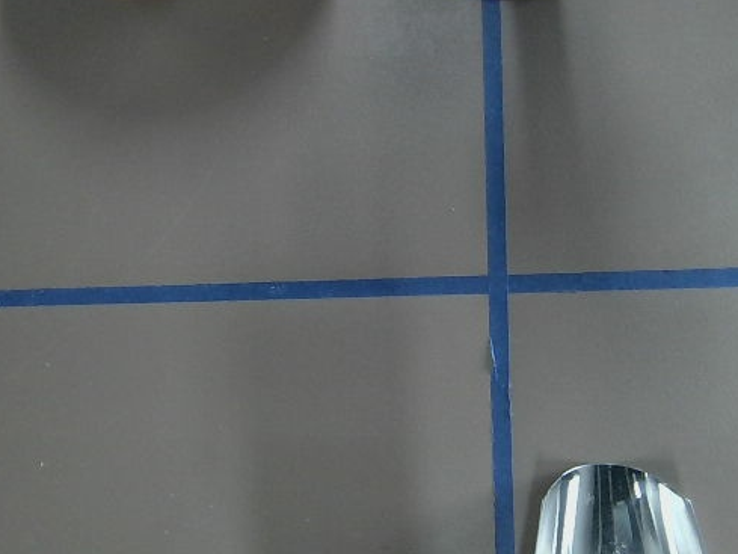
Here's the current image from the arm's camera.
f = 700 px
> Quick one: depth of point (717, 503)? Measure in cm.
Approximately 34.8 cm.
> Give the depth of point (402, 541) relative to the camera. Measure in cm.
Roughly 36.6 cm.
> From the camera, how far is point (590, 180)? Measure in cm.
Estimated at 37.1 cm.
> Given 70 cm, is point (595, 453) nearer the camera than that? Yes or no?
yes
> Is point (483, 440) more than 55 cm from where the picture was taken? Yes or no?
no
